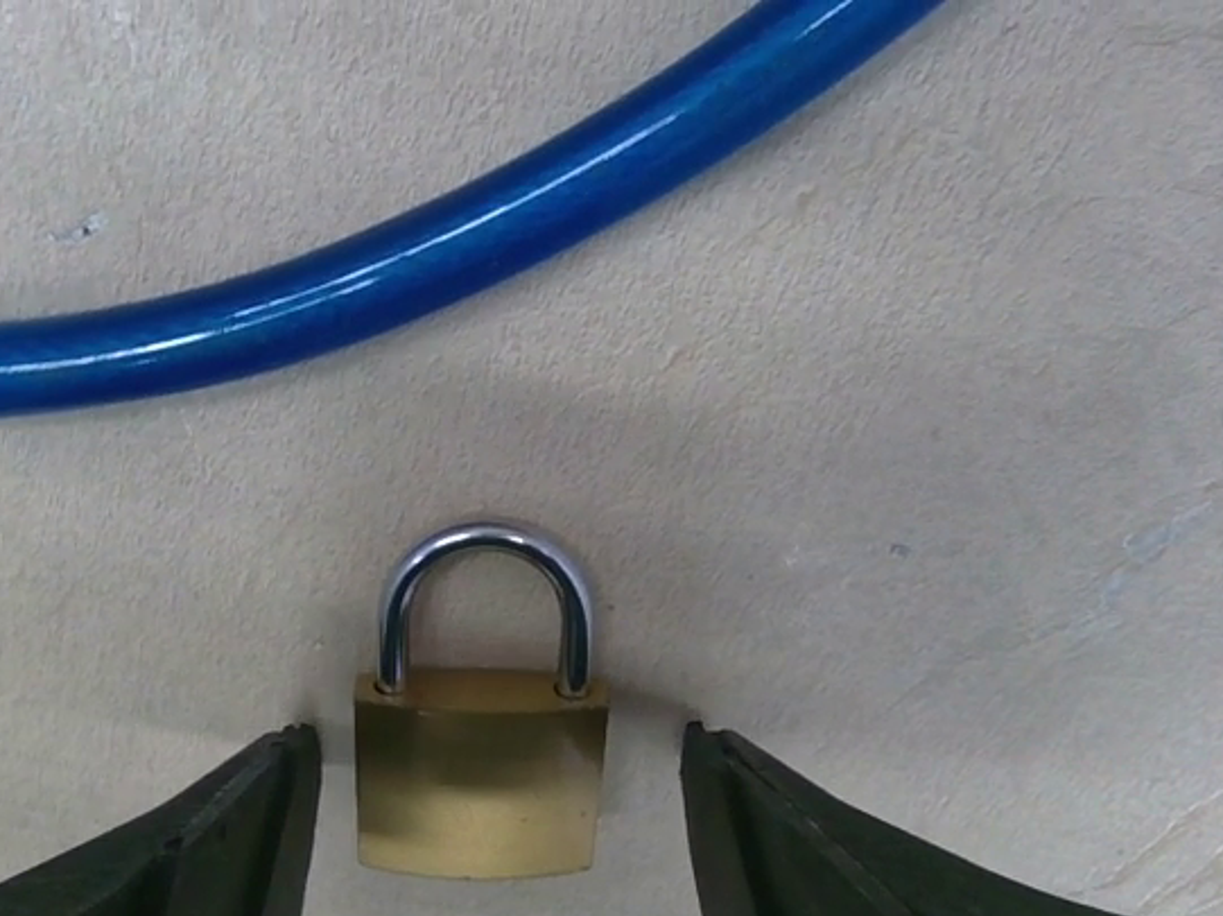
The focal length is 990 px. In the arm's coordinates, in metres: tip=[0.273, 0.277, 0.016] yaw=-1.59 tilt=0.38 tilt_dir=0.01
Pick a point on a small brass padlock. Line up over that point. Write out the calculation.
Small brass padlock: pixel (480, 740)
Going straight down, the gripper lands at: (502, 729)
Error right in the image: about -0.003 m
Error up in the image: about 0.002 m
Image right, in the arm's axes = (cos(yaw), sin(yaw)) = (cos(-1.59), sin(-1.59)) = (-0.019, -1.000)
Image up, in the arm's axes = (-sin(yaw), cos(yaw)) = (1.000, -0.019)
Move = error right * image right + error up * image up = -0.003 * (-0.019, -1.000) + 0.002 * (1.000, -0.019) = (0.002, 0.003) m
Goal = tip + move = (0.273, 0.277) + (0.002, 0.003) = (0.275, 0.280) m
Distance to move = sqrt(0.002^2 + 0.003^2) = 0.004 m
Lined up before the move (within 0.02 m)? 0.004 < 0.02, so yes
